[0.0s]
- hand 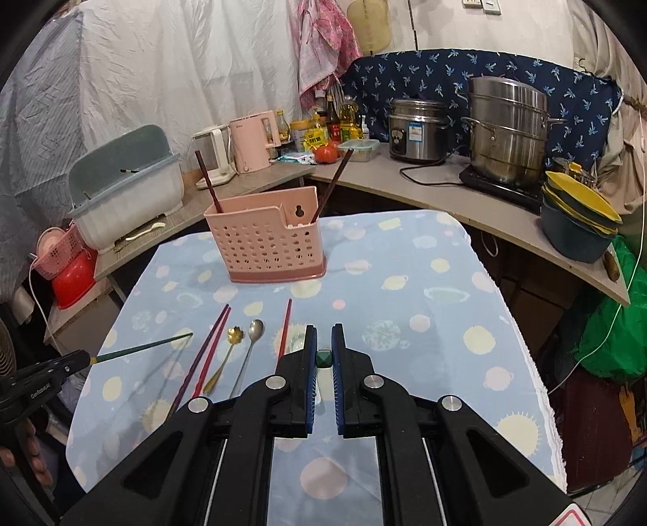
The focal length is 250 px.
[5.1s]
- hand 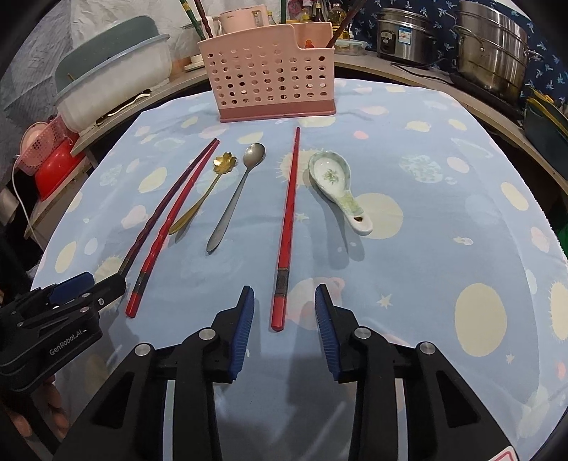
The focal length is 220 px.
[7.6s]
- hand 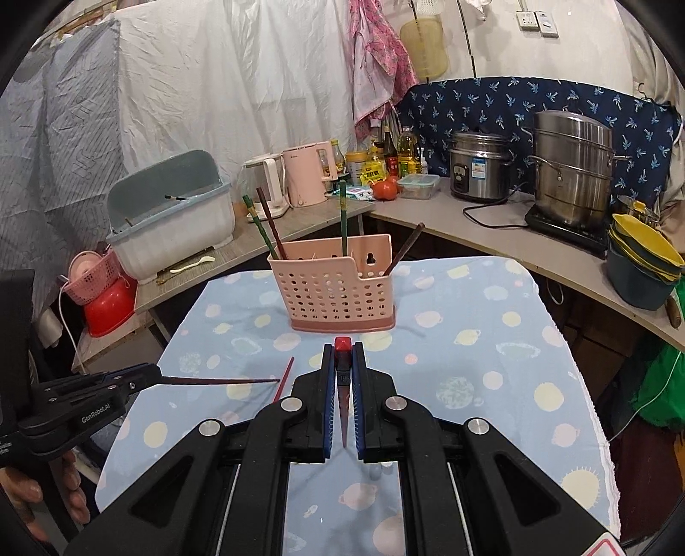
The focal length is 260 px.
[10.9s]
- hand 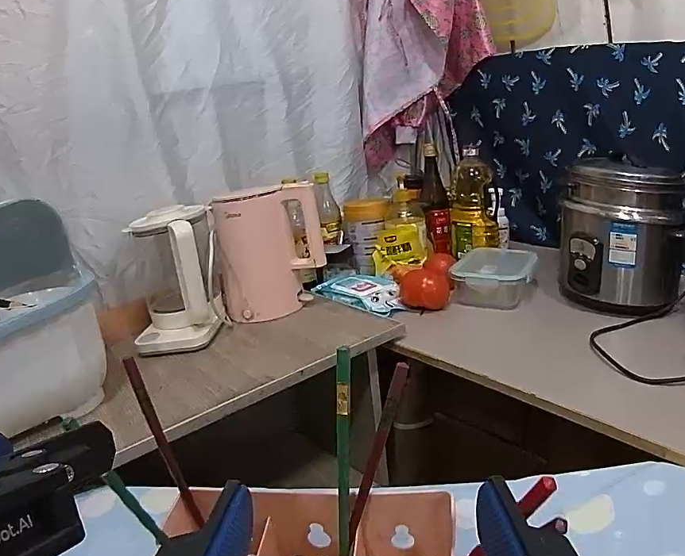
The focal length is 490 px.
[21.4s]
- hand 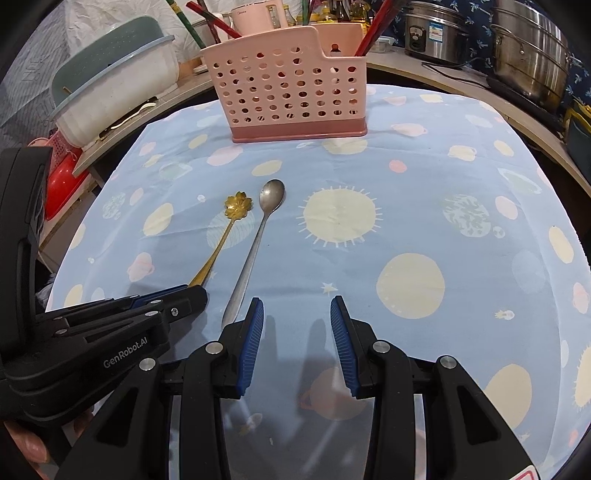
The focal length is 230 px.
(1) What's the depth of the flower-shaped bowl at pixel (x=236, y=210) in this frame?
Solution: approximately 20.8 cm
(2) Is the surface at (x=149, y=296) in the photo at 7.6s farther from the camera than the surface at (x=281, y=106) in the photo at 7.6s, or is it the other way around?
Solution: the surface at (x=281, y=106) in the photo at 7.6s
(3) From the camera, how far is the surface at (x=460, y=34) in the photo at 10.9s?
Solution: approximately 115.8 cm
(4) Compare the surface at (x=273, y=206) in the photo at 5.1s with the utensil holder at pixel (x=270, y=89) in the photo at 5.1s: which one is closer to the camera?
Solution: the surface at (x=273, y=206) in the photo at 5.1s
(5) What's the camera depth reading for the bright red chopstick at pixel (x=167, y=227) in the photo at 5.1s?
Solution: approximately 18.7 cm
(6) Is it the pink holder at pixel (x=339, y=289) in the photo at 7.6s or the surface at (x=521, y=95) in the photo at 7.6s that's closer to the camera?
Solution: the pink holder at pixel (x=339, y=289) in the photo at 7.6s
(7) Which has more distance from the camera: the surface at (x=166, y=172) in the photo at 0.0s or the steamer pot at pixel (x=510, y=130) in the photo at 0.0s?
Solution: the surface at (x=166, y=172) in the photo at 0.0s
